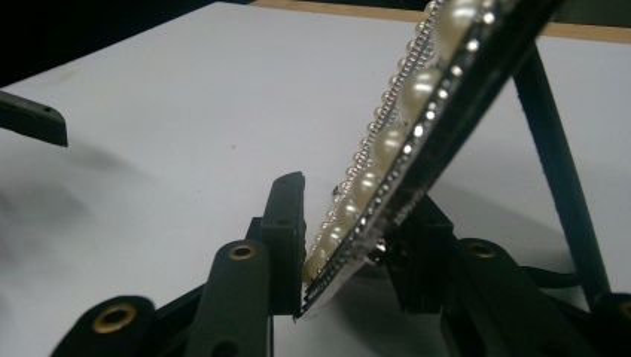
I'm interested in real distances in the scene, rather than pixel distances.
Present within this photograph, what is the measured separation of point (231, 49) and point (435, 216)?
334mm

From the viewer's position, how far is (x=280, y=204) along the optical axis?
8.3cm

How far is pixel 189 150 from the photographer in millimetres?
226

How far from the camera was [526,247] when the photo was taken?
0.150 meters

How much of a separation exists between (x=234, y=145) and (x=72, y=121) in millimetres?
158

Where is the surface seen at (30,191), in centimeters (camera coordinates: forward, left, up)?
(21.1, 18.7, -0.9)

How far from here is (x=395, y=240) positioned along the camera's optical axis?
82 millimetres

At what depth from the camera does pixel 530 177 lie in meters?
0.180

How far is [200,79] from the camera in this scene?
0.306m

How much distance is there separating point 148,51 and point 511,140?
1.245 ft

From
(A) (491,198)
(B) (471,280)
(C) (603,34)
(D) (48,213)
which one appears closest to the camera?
(B) (471,280)

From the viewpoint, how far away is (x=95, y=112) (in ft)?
0.914

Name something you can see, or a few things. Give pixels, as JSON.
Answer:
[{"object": "dark prop leg", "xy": [554, 156]}]

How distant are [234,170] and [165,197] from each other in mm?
44

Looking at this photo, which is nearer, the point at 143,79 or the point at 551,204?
the point at 551,204

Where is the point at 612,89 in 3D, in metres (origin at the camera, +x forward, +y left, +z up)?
(0.232, -0.214, 0.064)

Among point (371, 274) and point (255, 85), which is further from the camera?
point (255, 85)

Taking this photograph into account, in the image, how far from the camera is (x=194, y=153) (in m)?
0.223
